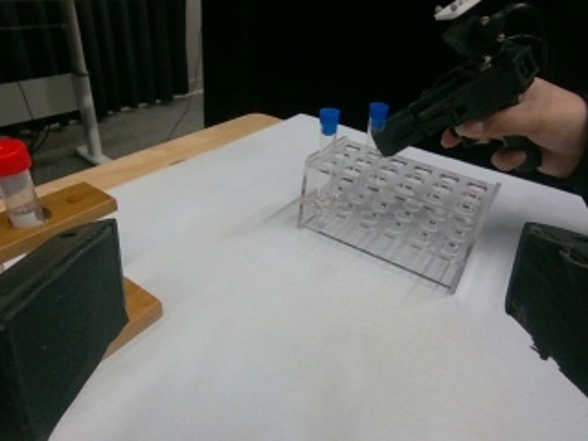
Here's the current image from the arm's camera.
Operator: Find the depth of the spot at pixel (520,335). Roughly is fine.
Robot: 0.30 m
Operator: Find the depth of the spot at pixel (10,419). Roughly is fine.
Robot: 0.06 m
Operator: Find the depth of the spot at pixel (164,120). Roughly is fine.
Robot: 2.25 m
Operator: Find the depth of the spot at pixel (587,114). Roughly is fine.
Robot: 0.33 m
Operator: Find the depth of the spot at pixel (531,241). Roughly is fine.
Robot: 0.08 m
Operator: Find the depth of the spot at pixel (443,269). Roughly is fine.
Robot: 0.36 m
